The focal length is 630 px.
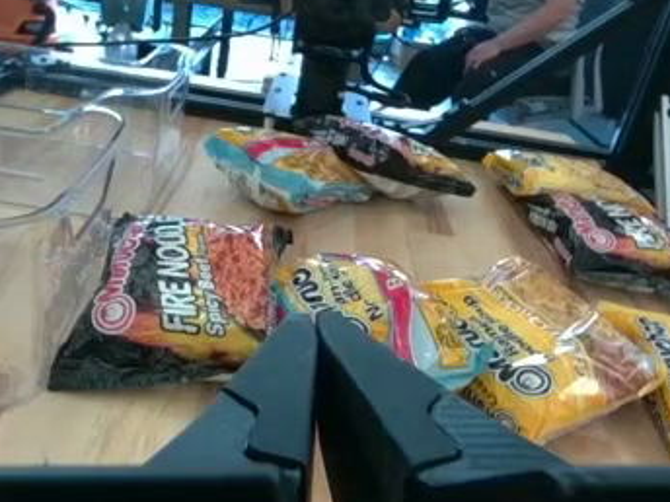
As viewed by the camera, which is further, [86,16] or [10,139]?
[86,16]

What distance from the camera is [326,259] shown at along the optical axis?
383 millimetres

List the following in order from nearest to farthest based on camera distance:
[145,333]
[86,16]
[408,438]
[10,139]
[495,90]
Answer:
[408,438] < [145,333] < [10,139] < [495,90] < [86,16]

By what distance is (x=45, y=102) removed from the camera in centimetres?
70.6

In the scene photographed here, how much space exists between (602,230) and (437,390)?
1.666ft

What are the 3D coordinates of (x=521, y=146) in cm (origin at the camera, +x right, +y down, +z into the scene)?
(22.6, -13.0, 81.1)

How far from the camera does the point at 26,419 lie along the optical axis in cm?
28.9

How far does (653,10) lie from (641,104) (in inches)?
4.09

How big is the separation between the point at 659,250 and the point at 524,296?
0.17 m

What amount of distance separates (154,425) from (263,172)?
25.8 cm

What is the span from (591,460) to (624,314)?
0.437 feet

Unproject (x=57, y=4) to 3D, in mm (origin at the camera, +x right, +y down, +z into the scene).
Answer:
(-1701, -1511, 3620)

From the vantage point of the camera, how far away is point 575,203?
0.58m

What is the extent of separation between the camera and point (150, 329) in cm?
32.1

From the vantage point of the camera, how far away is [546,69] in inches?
29.45

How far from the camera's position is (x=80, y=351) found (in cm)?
31.5

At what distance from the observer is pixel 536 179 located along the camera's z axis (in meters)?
0.63

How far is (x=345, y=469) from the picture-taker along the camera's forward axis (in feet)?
0.28

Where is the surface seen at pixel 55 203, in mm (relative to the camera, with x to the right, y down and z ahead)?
(-122, -21, 260)

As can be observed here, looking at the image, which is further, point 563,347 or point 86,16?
point 86,16

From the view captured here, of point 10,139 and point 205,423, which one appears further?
point 10,139

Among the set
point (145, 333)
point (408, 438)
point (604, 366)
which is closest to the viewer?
point (408, 438)

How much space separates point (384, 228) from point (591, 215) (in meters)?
0.17
